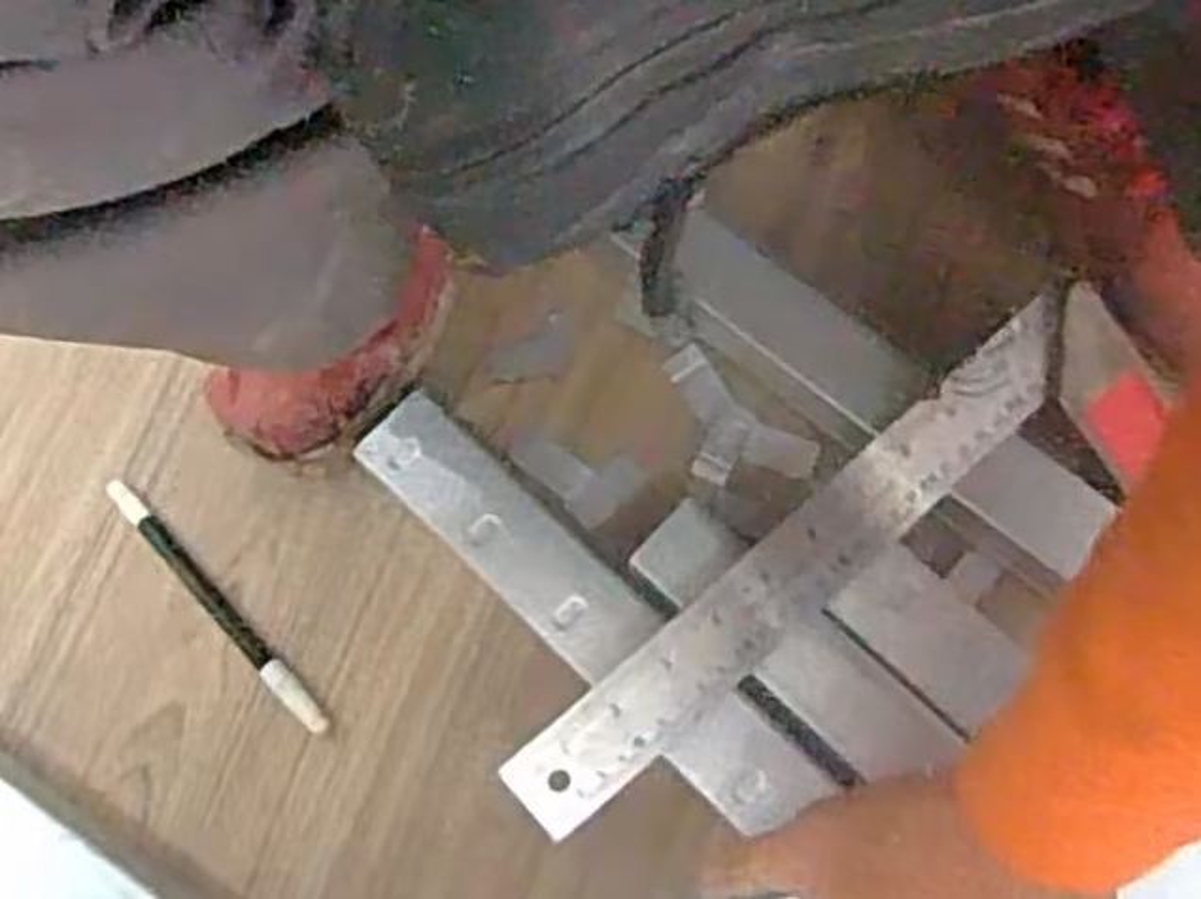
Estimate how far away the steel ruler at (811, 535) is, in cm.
49.7
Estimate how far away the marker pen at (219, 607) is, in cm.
54.5
